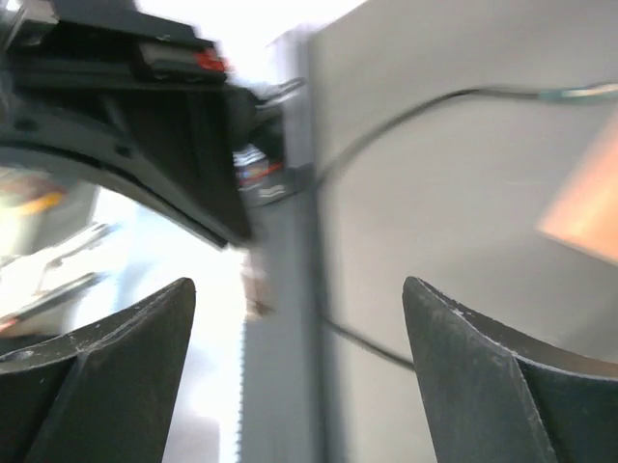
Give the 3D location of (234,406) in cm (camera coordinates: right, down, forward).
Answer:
(-9.4, 21.6, 47.2)

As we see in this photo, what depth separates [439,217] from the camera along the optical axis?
411mm

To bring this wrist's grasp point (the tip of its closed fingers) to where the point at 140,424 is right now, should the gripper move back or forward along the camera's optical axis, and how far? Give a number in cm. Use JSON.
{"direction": "back", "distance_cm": 5.0}

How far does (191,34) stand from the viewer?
0.164 meters

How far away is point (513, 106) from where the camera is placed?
409mm

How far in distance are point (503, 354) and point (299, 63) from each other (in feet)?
2.280

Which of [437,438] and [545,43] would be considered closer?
[437,438]

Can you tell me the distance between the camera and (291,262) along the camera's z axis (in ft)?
1.664

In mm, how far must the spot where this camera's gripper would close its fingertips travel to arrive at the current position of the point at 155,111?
98

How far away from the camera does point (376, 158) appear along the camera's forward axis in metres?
0.494

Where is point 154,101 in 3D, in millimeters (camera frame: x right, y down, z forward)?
(-66, -57, 160)

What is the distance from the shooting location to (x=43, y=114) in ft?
0.397

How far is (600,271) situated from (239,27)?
0.743m

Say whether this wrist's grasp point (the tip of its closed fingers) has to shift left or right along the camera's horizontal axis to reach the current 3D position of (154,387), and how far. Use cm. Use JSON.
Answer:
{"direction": "left", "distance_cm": 4.0}

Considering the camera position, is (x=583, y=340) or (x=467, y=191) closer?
(x=583, y=340)

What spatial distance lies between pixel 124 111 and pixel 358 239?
34.7cm

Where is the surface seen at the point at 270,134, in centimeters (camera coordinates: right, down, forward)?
(-5.8, -15.3, 57.6)

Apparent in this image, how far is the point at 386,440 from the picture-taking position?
0.356 metres

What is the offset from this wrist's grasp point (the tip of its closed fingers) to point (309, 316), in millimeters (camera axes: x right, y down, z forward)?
(4, 80, 311)

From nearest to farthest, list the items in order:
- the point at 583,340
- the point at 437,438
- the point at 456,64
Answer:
the point at 437,438
the point at 583,340
the point at 456,64

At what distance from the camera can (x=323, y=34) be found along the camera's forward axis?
2.212 feet

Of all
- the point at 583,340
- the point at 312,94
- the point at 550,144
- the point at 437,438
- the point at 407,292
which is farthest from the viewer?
the point at 312,94

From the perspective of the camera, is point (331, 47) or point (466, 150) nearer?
point (466, 150)

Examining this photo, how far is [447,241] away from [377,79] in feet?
0.929

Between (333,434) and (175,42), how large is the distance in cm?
37.8

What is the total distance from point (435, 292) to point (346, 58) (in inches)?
22.57

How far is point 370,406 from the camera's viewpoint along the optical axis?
37.8 centimetres
